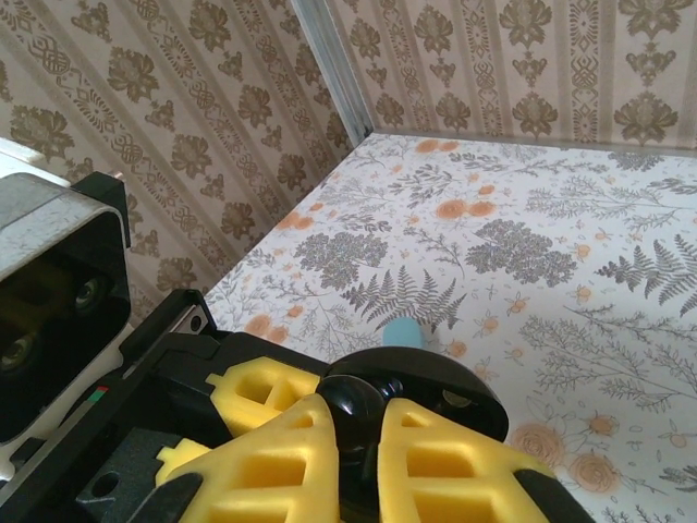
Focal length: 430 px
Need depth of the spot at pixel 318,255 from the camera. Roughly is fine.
The depth is 25 inches.
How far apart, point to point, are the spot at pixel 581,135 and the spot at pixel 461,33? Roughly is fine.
Estimated: 9 inches.
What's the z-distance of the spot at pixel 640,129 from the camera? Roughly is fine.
Estimated at 21 inches.
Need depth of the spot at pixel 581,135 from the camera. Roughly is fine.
I'd say 24 inches.
